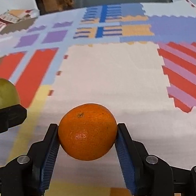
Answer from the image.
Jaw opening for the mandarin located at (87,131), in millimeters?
Around 39 mm, I'd say.

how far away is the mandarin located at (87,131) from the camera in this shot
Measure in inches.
Looks like 4 in.

